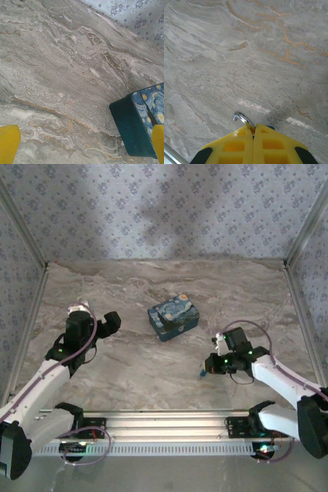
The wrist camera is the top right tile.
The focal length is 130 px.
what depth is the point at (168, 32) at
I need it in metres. Close to 0.206m.
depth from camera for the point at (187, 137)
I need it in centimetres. About 21.7cm.
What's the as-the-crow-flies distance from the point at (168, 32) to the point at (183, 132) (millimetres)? It comes to 159mm.
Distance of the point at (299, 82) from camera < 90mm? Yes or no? no
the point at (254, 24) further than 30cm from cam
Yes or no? no
